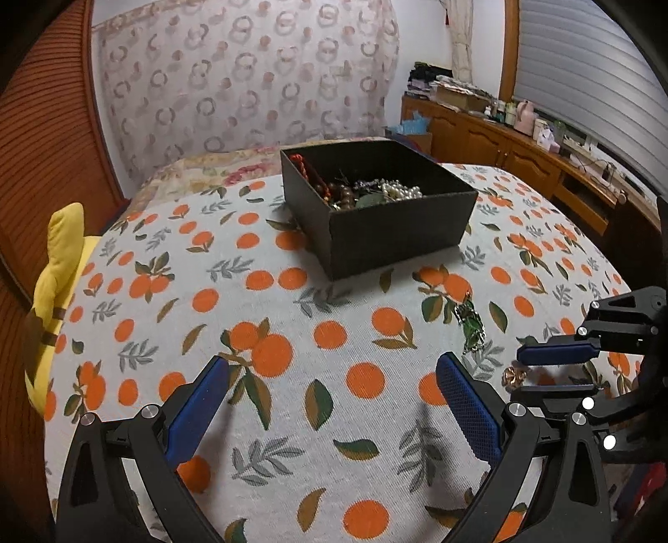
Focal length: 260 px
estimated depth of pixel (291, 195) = 8.4 in
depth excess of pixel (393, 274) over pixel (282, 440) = 3.1 in
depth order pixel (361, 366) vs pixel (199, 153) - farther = pixel (199, 153)
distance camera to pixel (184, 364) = 5.2 in
